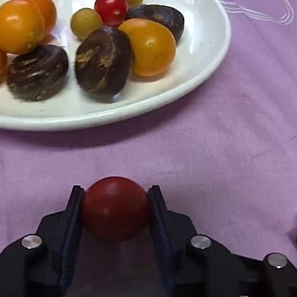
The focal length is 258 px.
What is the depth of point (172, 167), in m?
0.143
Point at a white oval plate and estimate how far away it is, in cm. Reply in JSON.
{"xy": [207, 73], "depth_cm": 13.5}
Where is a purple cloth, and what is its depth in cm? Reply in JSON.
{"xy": [265, 123], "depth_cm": 16.2}
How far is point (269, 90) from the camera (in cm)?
17.9
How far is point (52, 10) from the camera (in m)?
0.180
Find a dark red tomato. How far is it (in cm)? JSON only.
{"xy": [115, 208], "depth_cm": 9.9}
